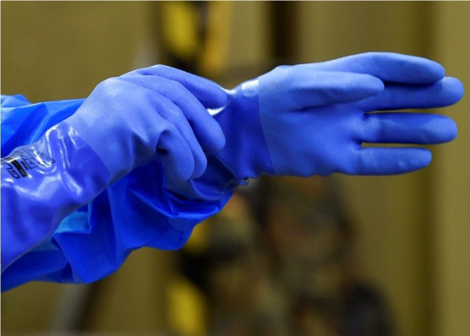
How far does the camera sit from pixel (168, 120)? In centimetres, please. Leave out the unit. 73.4
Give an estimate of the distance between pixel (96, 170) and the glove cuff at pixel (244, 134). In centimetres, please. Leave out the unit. 16.0
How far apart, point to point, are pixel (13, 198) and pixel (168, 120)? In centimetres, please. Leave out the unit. 15.0
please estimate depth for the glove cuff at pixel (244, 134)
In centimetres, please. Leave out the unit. 80.3
